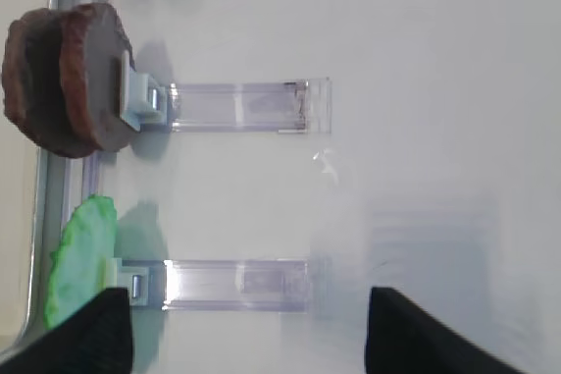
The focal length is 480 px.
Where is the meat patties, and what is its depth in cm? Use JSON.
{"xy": [65, 79], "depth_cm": 26.0}
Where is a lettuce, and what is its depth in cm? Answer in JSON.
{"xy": [80, 261], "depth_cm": 26.2}
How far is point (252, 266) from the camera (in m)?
0.33
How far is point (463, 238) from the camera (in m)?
0.32
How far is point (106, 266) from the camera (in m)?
0.30
